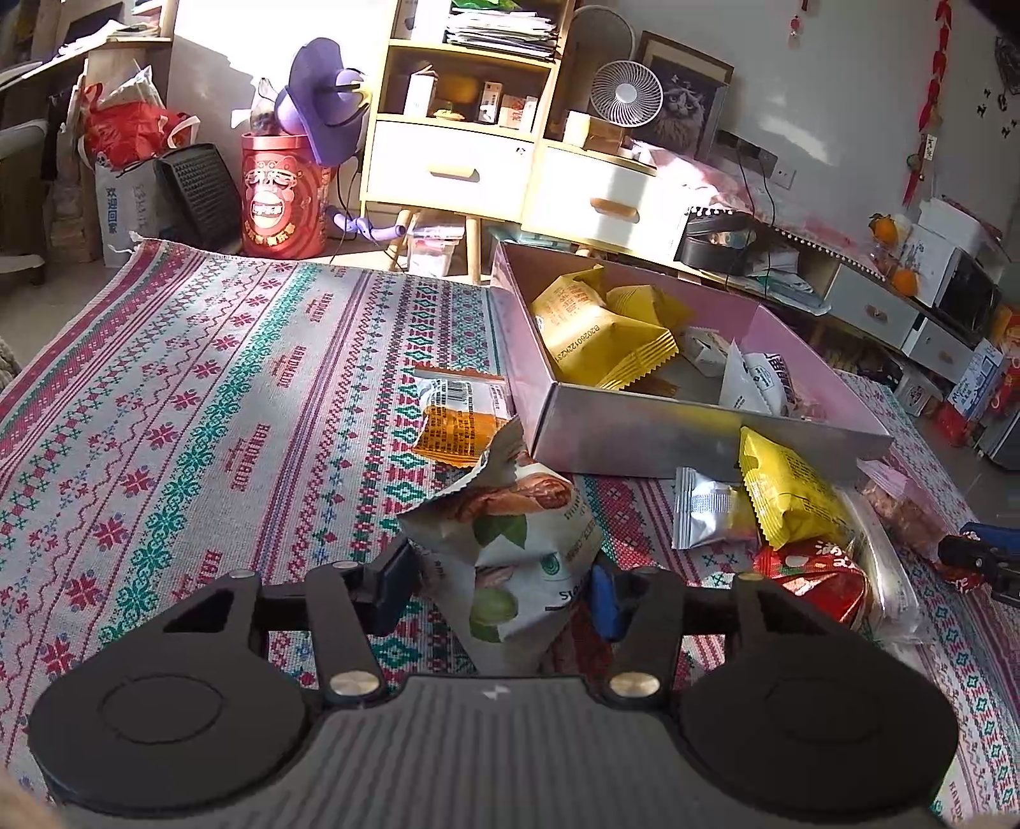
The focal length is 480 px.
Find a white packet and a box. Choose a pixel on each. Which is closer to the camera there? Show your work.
White packet: pixel (511, 542), depth ≈ 12.2 cm
Box: pixel (586, 430), depth ≈ 20.0 cm
Comparison: 12.2 < 20.0
Answer: white packet
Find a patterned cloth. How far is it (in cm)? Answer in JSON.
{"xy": [224, 412], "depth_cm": 19.6}
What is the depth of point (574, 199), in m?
1.001
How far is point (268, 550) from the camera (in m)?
0.153
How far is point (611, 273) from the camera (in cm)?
35.1
